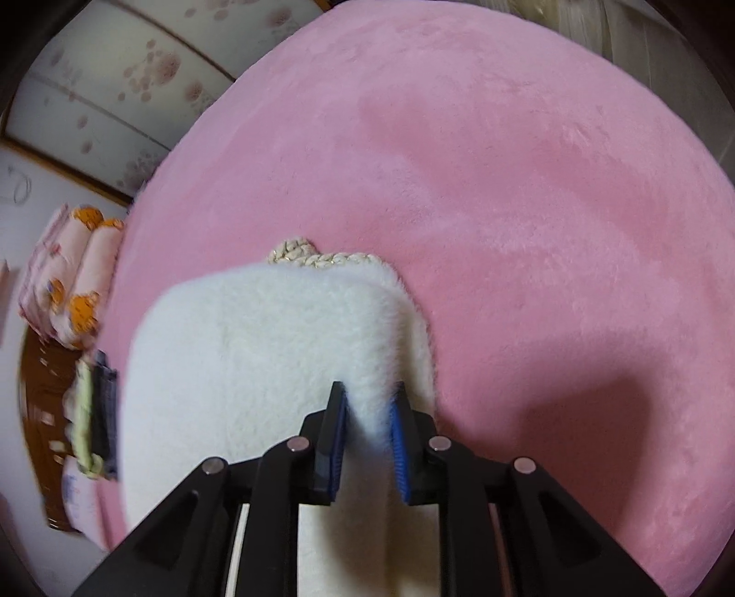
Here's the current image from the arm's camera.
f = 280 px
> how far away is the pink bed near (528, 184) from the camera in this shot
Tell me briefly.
12.2 cm or so.
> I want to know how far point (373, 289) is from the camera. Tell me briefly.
I'd say 14.9 cm.
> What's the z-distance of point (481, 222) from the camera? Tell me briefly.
The camera is 13.1 cm from point (481, 222).
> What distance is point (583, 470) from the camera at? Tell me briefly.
Looks like 7.9 cm.
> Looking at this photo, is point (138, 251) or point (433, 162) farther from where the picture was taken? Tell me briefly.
Point (138, 251), I'd say.
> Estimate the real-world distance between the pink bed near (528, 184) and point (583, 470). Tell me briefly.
Around 14.2 cm, point to point.
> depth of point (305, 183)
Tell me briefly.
22.0 cm.
